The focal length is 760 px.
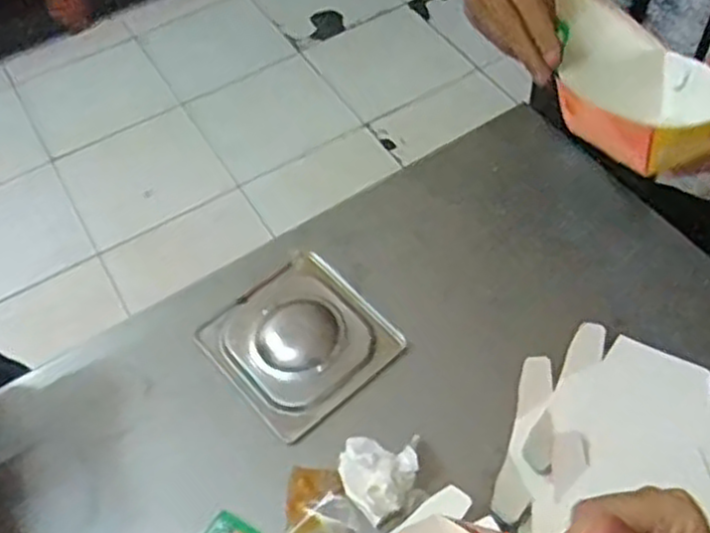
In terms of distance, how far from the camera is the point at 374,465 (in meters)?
0.712

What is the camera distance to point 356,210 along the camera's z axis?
0.921m

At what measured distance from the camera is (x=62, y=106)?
228.2 cm

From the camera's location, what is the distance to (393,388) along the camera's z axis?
0.776m

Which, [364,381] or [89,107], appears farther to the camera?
[89,107]

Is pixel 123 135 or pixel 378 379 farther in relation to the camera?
pixel 123 135

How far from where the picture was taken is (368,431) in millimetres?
754

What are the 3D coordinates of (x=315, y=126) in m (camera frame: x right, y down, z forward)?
(-0.113, -0.401, 2.192)

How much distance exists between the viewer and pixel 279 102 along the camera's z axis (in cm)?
215.2

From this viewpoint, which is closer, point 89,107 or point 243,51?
point 89,107

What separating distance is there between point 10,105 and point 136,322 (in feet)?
5.569

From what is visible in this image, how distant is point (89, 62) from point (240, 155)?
0.635m

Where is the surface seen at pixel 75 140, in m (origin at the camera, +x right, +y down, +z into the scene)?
(-0.783, -0.353, 2.188)

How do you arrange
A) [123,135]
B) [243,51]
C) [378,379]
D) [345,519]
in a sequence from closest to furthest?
[345,519] → [378,379] → [123,135] → [243,51]

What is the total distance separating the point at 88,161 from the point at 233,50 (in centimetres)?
68.0

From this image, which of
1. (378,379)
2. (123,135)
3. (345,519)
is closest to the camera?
(345,519)

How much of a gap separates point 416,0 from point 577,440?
6.359 ft

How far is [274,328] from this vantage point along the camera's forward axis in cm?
82.0

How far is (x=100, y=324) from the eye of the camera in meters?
1.931

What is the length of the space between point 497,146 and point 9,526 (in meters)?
0.641

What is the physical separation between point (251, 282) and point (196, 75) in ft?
6.095

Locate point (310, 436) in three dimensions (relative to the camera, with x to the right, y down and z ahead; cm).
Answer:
(-4.4, 16.8, 75.9)

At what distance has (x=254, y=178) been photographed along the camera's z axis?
207.8 cm
